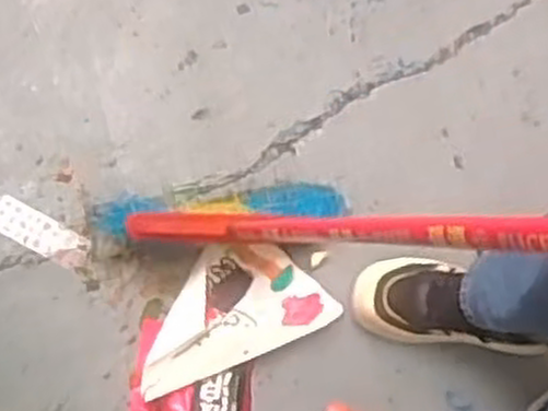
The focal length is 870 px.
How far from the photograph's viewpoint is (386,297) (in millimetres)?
1112

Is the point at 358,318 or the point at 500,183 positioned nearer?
the point at 358,318

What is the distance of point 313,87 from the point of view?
124.8 centimetres

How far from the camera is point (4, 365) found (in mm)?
1096

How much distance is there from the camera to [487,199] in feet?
4.045

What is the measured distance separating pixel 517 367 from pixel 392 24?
516mm

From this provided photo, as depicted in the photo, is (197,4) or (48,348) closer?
(48,348)

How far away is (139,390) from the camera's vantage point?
3.495ft

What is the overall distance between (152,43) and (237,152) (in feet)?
0.687

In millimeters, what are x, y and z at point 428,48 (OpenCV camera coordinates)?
(221, -226, 1294)

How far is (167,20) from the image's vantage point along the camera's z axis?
1.267 metres

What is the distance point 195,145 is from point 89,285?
0.242m

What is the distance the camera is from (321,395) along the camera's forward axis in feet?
3.605

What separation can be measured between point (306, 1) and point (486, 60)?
27.2 centimetres

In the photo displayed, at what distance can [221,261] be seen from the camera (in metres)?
1.145

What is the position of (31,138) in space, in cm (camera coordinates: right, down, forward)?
(-33.5, -9.3, 118.9)

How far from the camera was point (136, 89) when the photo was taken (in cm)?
123.4

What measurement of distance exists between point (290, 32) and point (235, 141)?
190 mm

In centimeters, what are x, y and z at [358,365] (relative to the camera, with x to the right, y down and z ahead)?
(10.6, 20.4, 111.4)

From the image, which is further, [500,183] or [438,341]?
[500,183]

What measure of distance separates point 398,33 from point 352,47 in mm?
71
